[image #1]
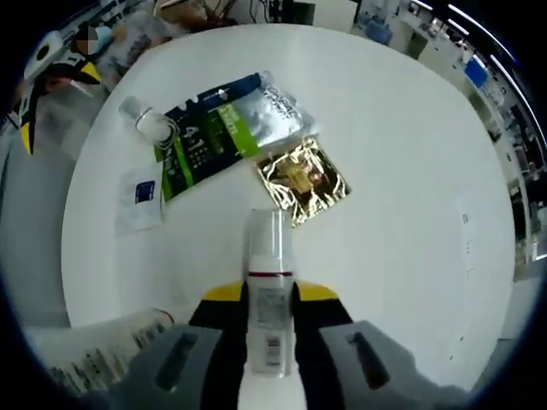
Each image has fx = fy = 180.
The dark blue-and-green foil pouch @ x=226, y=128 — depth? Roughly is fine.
Approx. 16 cm
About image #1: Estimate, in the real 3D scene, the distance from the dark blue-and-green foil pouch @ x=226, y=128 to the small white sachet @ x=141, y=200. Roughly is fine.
Approx. 11 cm
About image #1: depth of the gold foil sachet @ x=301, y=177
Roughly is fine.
Approx. 14 cm
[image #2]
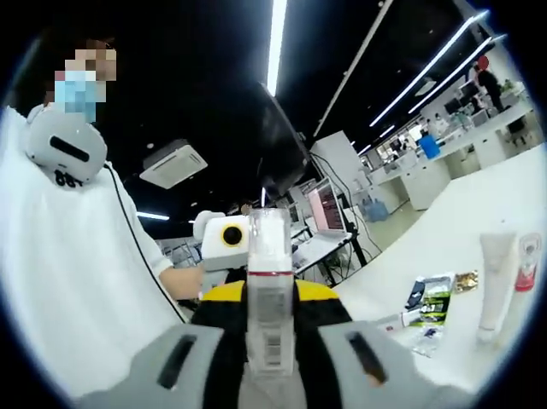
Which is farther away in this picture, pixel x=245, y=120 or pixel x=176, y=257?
Pixel x=176, y=257
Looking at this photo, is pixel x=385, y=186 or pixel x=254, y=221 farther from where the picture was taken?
Pixel x=385, y=186
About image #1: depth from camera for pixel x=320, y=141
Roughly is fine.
Approx. 16 cm
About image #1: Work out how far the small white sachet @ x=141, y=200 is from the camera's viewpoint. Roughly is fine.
Approx. 14 cm
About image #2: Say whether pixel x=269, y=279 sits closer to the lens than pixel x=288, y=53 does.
Yes
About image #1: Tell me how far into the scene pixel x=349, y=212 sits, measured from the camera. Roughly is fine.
Approx. 14 cm
